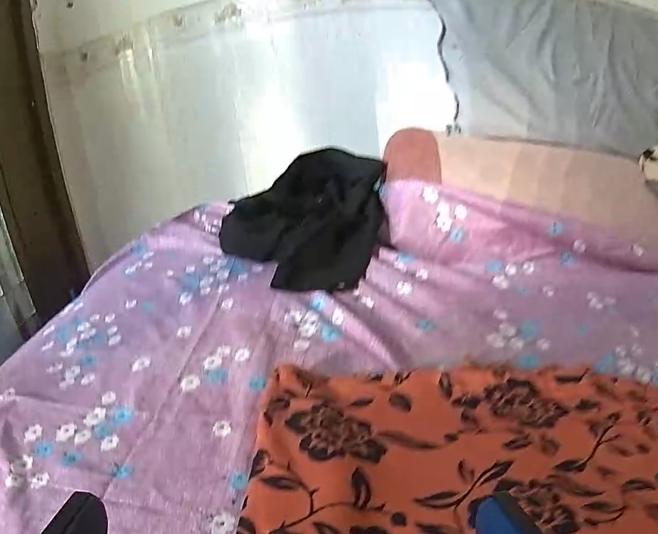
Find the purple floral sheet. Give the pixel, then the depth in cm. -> [163, 393], 41.5 cm
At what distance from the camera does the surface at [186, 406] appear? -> about 39.2 cm
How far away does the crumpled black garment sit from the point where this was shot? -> about 69.0 cm
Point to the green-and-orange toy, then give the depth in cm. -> not in frame
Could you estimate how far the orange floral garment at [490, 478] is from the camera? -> about 26.3 cm
